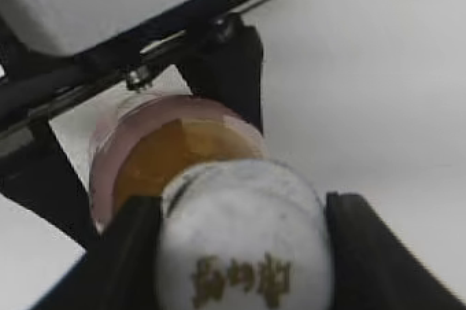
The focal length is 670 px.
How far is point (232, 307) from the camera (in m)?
0.096
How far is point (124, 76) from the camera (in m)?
0.204
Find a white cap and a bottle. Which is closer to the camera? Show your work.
White cap: at (246, 279), depth ≈ 9.6 cm
Bottle: at (170, 148), depth ≈ 18.8 cm
Compare the depths: 9.6 < 18.8
Answer: white cap
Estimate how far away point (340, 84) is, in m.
0.395
